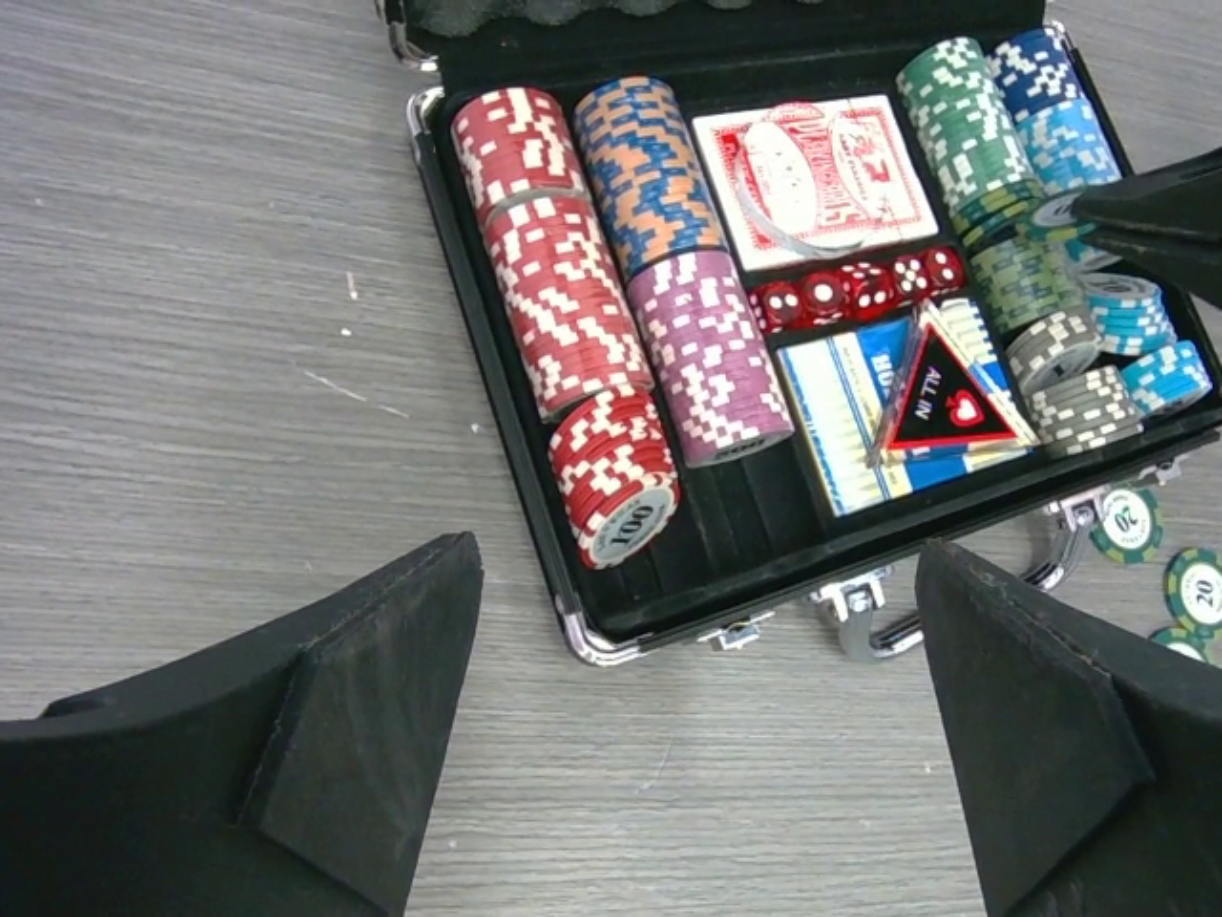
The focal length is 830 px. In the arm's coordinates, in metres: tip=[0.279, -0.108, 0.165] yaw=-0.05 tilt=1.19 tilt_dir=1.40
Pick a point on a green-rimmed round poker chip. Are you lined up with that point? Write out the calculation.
Green-rimmed round poker chip: pixel (1201, 581)
Going straight down, the gripper lands at: (590, 626)
Offset right in the image: about 0.275 m
Offset up in the image: about 0.029 m
Image right, in the arm's axes = (cos(yaw), sin(yaw)) = (cos(-0.05), sin(-0.05)) = (0.999, -0.050)
Image up, in the arm's axes = (-sin(yaw), cos(yaw)) = (0.050, 0.999)
Move = offset right * image right + offset up * image up = 0.275 * (0.999, -0.050) + 0.029 * (0.050, 0.999) = (0.276, 0.015) m
Target = tip + move = (0.279, -0.108) + (0.276, 0.015) = (0.555, -0.093) m
Length of the move = sqrt(0.276^2 + 0.015^2) = 0.276 m
Lined up (within 0.02 m)? 0.276 >= 0.02, so no
